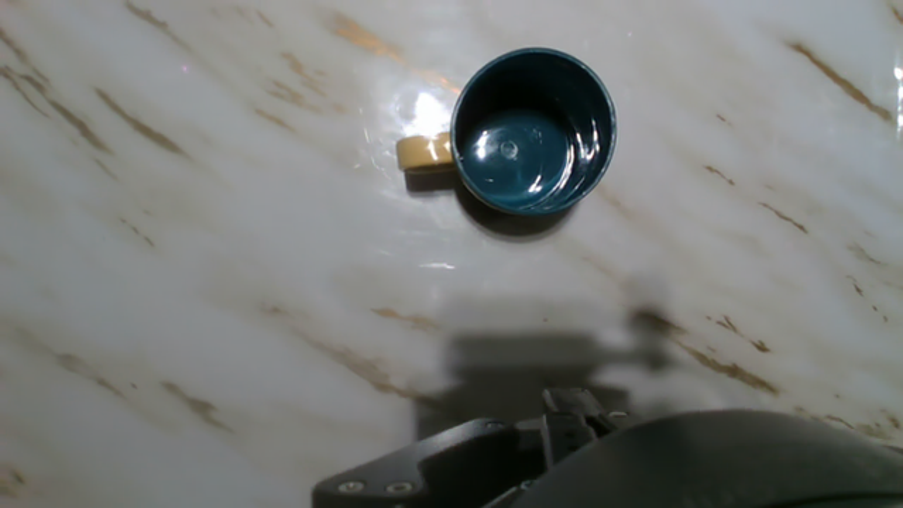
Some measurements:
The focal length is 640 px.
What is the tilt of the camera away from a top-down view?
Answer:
3°
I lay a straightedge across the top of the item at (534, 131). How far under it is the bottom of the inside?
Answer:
10 centimetres
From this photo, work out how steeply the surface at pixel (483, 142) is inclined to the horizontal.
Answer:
5°
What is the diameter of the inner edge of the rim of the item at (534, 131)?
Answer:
8 centimetres
